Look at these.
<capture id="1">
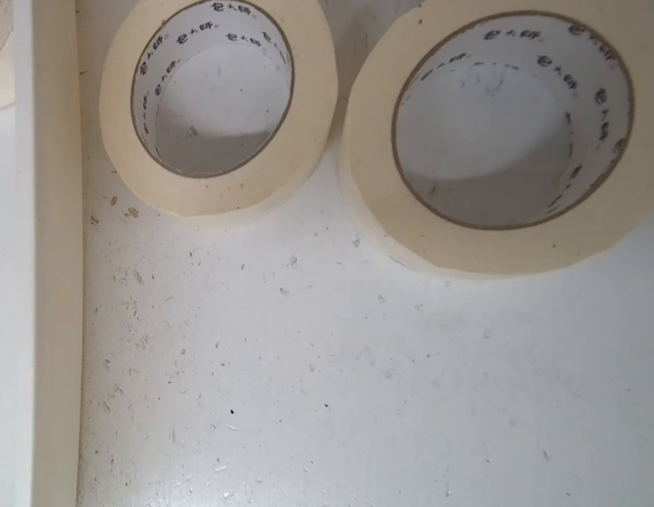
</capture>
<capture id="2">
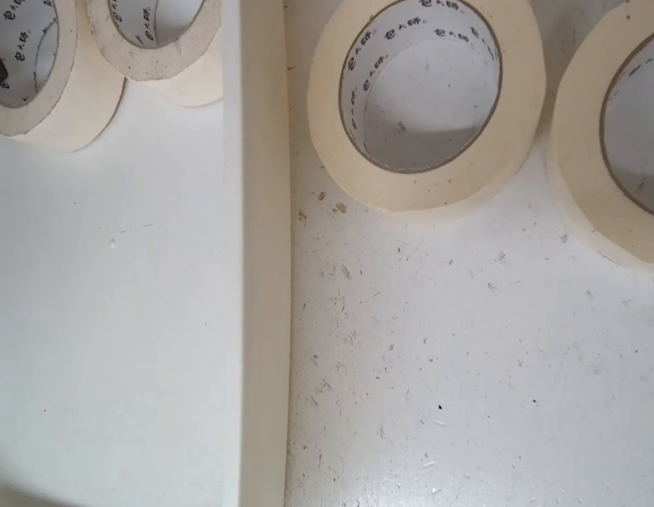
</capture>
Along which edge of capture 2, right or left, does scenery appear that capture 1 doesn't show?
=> left
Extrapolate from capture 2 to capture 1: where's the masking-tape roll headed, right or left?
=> left
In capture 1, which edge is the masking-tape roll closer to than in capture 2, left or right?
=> left
